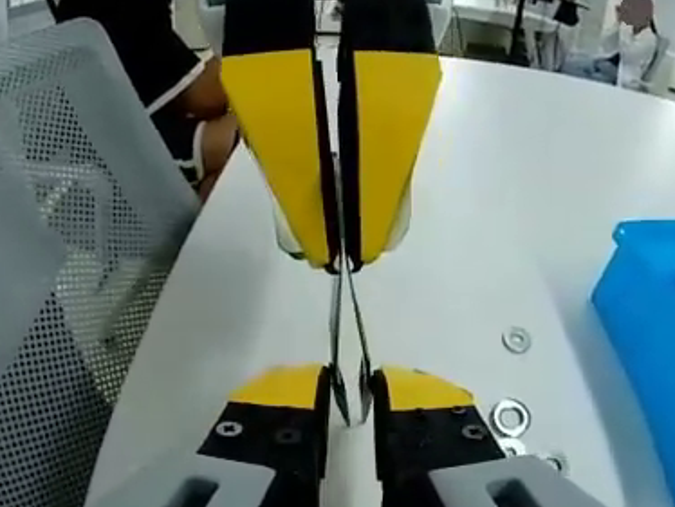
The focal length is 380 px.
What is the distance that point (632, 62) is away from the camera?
1.542 m

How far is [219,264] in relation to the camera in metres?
0.220

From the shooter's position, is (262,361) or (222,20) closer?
(222,20)

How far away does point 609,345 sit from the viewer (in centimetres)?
17.3

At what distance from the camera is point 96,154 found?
19.8 cm

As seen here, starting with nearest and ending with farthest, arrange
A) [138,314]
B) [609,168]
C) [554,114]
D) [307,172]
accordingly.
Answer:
[307,172], [138,314], [609,168], [554,114]

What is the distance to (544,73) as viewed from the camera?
0.597m

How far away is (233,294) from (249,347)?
0.117ft

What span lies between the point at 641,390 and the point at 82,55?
370 millimetres

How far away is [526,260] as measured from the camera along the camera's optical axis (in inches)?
8.90

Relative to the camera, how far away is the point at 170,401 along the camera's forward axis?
0.153 metres

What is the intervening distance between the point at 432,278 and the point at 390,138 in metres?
0.151

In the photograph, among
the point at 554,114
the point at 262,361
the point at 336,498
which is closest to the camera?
the point at 336,498

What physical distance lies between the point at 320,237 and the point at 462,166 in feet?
0.883

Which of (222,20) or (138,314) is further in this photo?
(138,314)

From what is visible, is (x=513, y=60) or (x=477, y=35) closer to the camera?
(x=513, y=60)

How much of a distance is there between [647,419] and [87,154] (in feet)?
1.139

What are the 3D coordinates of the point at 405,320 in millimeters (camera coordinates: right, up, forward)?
(34, -35, 194)

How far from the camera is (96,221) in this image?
20.3 centimetres

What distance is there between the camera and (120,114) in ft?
0.671

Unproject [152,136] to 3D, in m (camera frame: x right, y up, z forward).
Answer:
(-0.127, 0.075, 0.229)

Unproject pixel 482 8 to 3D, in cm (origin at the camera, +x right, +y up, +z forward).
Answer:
(82.5, 136.8, 172.1)

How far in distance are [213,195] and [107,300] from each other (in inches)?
4.40
